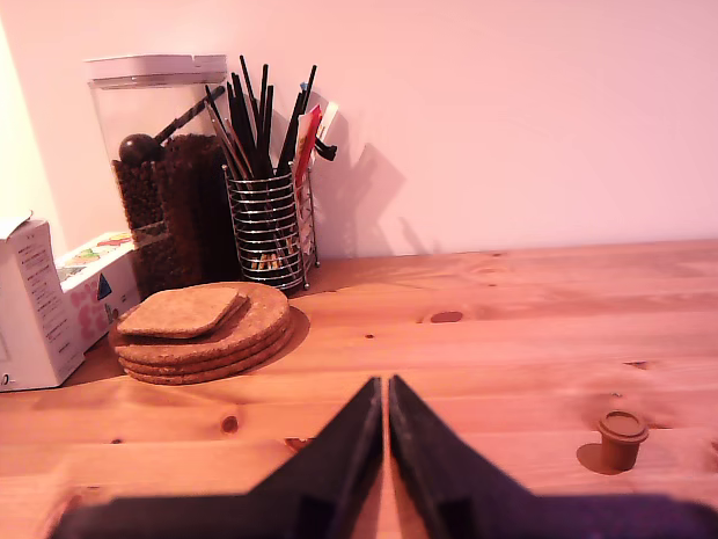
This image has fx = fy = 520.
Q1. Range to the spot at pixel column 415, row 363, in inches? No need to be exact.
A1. Close to 20 inches.

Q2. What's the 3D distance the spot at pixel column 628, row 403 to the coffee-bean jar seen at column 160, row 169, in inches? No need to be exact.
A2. Looks like 19 inches.

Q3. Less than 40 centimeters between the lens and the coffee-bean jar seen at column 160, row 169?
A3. Nope.

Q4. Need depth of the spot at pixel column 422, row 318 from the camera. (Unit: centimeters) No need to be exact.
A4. 60 centimeters.

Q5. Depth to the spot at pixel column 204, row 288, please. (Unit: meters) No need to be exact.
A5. It's 0.54 meters away.

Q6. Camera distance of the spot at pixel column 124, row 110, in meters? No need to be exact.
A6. That's 0.52 meters.

